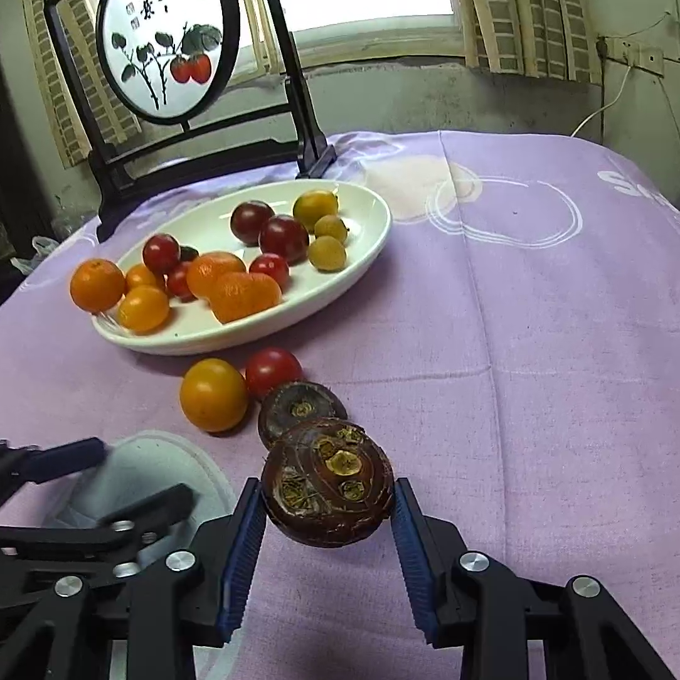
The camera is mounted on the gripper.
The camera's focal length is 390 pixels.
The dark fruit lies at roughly 10.6 cm from the camera.
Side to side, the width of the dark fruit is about 3.9 cm.
